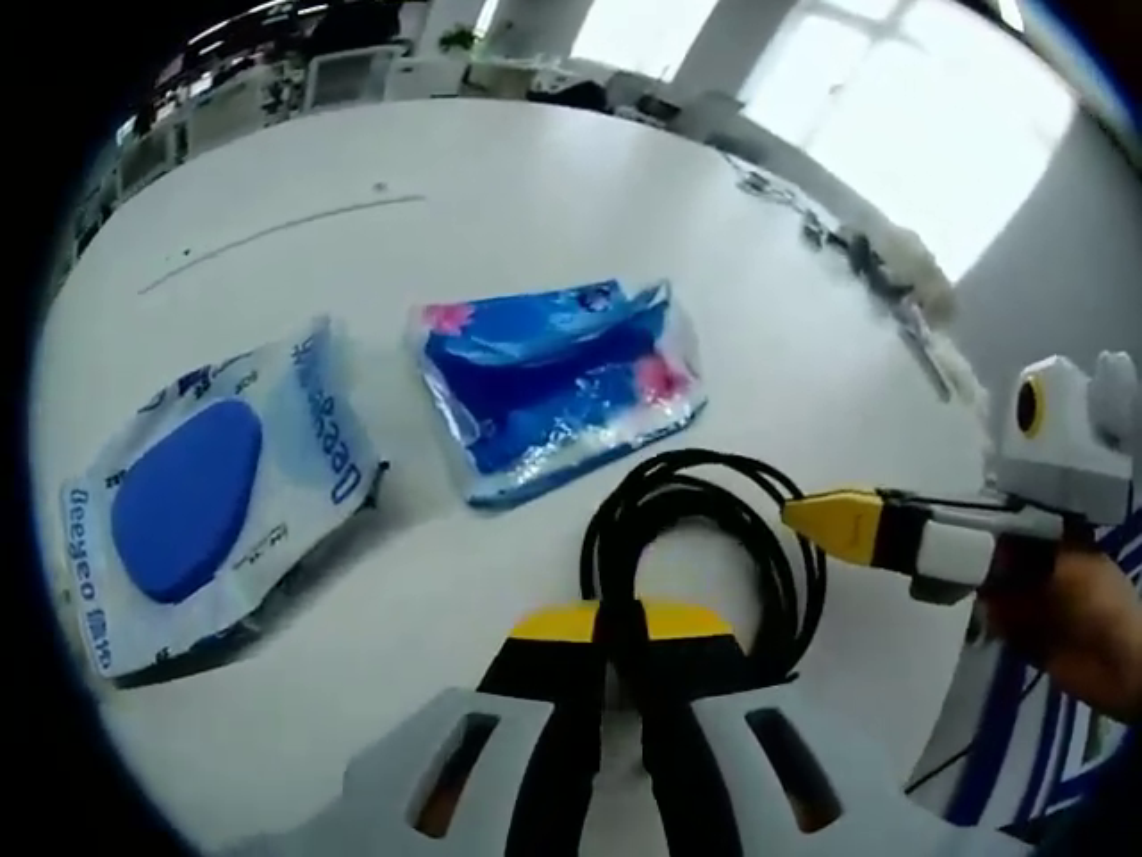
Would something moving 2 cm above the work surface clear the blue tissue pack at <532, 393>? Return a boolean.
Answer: False
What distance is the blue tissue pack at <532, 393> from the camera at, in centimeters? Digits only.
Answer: 16.0
